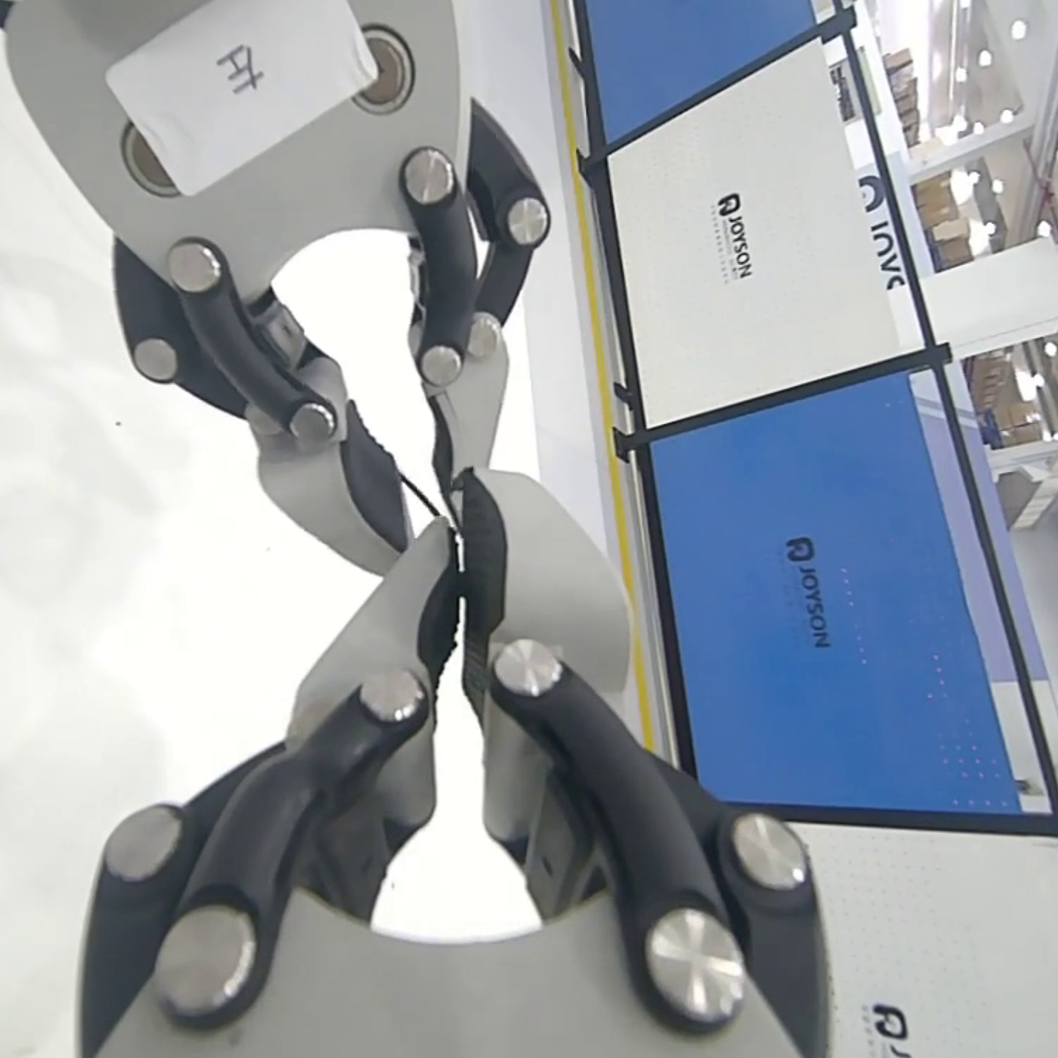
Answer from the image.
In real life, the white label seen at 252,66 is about 4 cm long.
